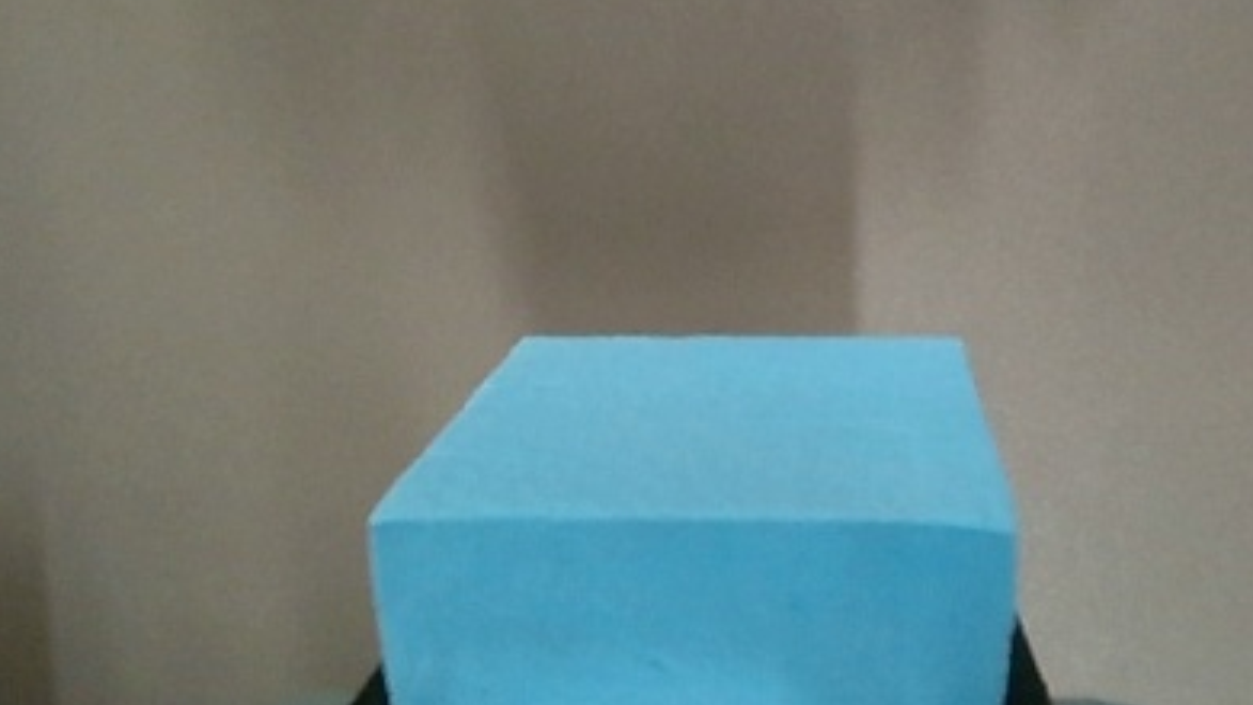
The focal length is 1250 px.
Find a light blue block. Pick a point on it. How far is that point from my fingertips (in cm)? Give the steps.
Where the fingertips would meet: at (723, 675), depth ≈ 16.4 cm
Light blue block: at (697, 578), depth ≈ 11.4 cm
Ahead = object depth − fingertip depth = 11.4 − 16.4 = -5.0 cm
Right of the fingertips ≈ 0.1 cm
Down from the fingertips ≈ -2.8 cm
Distance = √(ahead² + right² + down²) = √((-5.0)² + 0.1² + (-2.8)²) = 5.7 cm
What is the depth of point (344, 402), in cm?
24.6
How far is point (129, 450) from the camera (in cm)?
24.7
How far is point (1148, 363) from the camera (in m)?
0.25
